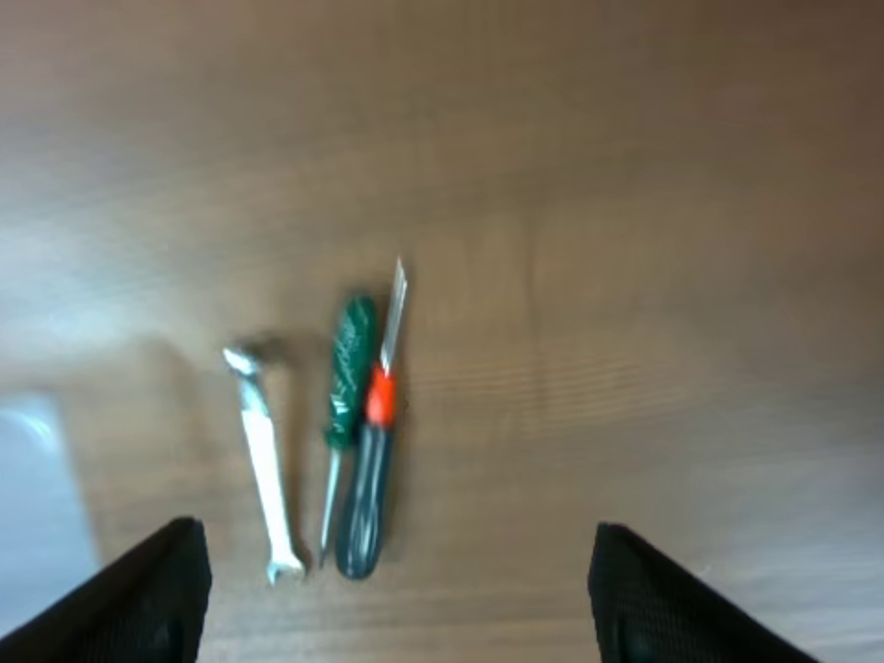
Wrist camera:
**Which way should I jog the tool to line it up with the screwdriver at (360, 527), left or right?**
I'd say left.

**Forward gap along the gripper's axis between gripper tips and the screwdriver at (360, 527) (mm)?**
150 millimeters along the approach axis.

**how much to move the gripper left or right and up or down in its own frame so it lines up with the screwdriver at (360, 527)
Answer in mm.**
You'd move 19 millimeters left and 135 millimeters down.

